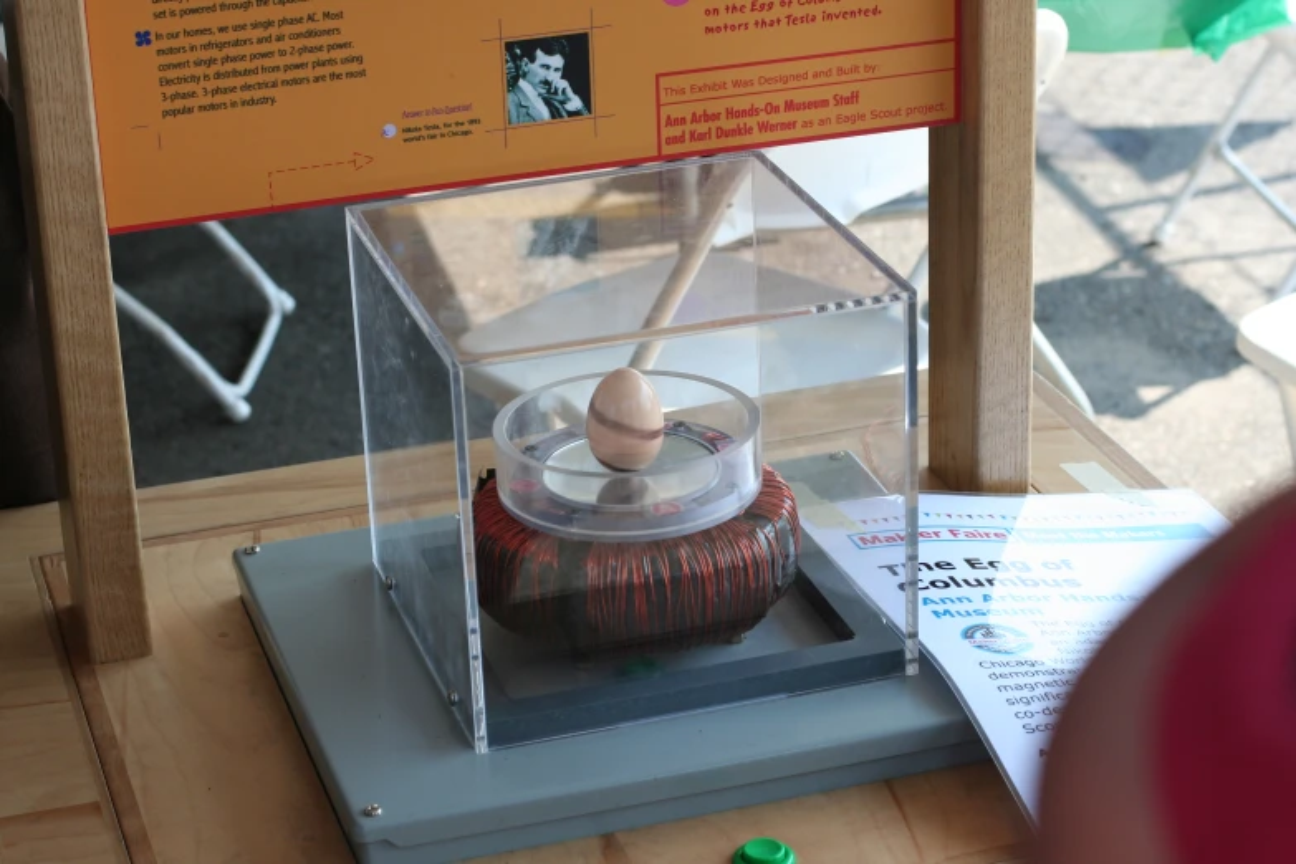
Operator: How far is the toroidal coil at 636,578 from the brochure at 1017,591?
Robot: 0.27 meters.
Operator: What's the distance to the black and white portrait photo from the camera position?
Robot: 1.59 meters.
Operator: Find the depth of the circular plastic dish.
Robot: 1.46 meters.
